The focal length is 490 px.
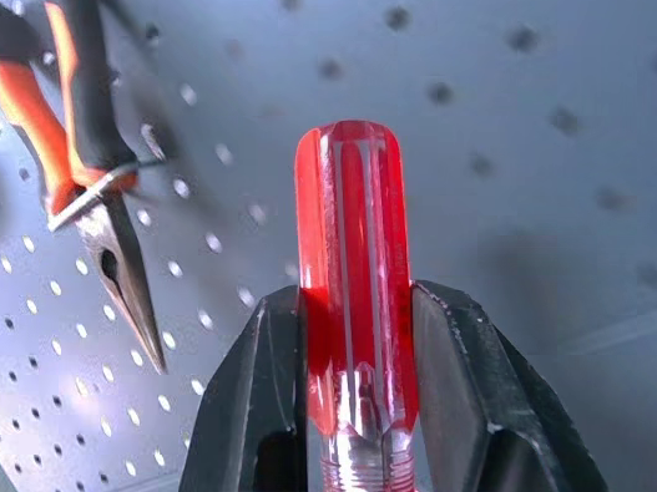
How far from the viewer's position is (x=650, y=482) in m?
0.13

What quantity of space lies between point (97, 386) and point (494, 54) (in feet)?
0.65

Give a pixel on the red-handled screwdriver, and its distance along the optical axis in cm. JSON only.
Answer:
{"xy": [352, 280], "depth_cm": 9.9}

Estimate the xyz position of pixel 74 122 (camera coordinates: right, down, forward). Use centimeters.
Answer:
(-8.0, -3.9, 15.3)

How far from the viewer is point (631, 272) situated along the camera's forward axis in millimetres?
121

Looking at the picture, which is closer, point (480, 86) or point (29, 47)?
point (480, 86)

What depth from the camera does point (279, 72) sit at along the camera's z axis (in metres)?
0.14

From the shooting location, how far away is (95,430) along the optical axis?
0.22 m

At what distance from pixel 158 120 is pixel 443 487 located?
0.14 meters

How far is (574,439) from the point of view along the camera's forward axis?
6.3 centimetres

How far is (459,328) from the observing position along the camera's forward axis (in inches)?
3.15

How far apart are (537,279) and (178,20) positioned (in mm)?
129

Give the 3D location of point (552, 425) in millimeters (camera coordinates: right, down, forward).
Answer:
(29, 24, 64)

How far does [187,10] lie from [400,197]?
0.10 meters

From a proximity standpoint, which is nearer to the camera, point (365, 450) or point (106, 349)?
point (365, 450)

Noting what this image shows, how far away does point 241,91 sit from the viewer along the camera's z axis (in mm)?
148

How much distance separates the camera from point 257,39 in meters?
0.14

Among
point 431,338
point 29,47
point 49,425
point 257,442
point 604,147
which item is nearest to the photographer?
point 257,442
